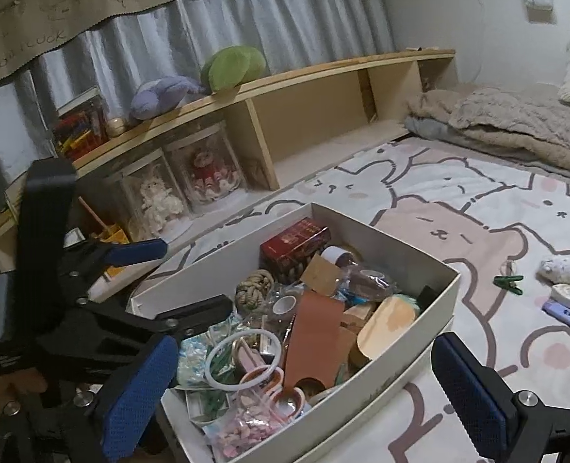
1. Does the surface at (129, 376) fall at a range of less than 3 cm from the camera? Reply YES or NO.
NO
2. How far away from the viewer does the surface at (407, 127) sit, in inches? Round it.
~38 in
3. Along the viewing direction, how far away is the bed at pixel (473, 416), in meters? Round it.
~0.07 m
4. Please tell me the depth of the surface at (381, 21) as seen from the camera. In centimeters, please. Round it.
~113 cm
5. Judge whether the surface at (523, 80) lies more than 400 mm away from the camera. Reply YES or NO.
YES
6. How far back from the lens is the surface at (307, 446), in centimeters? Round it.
~21 cm
